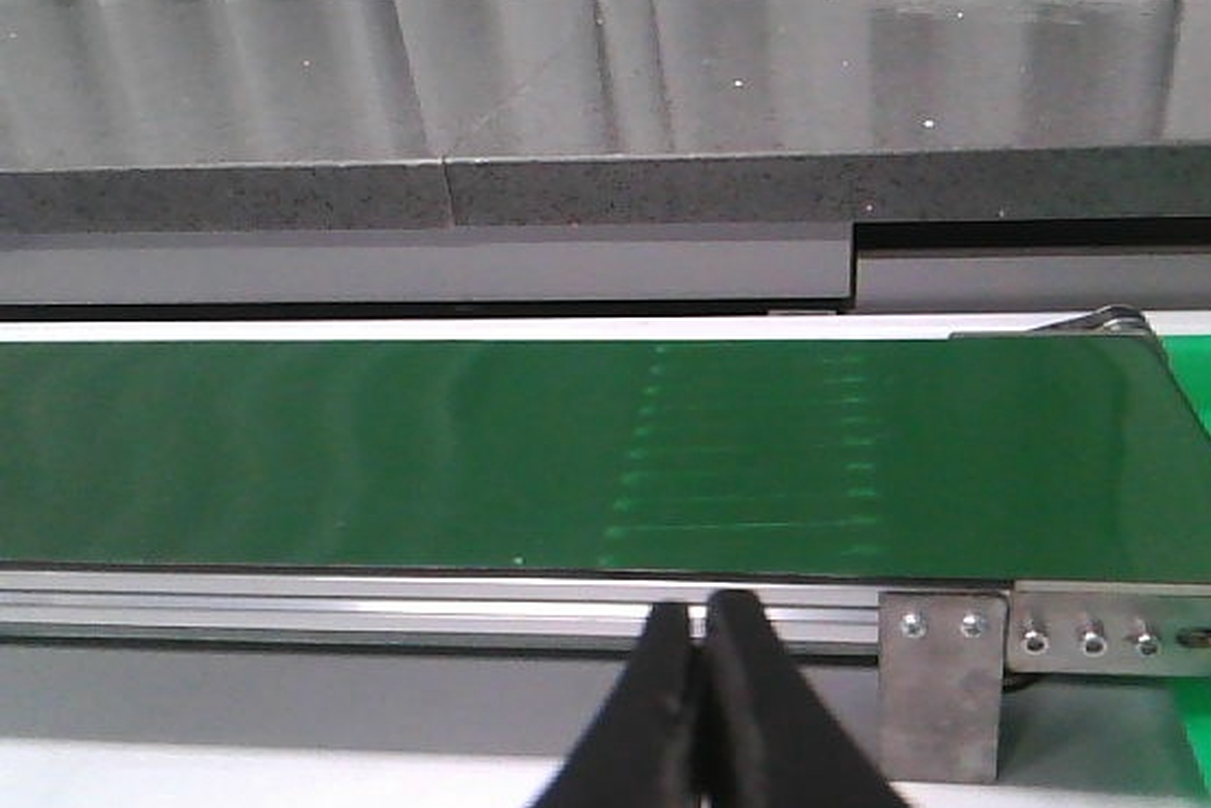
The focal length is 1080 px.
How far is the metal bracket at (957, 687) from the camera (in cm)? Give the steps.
Physical size ≈ 3.3 cm
Edges: (881, 687), (1001, 687)
Apparent size = 1001 - 881 = 120 px
Depth = focal length · physical size / apparent size = 1080 · 3.3 / 120 = 29.7 cm
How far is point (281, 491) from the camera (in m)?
0.349
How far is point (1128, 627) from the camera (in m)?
0.284
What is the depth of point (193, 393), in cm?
41.4
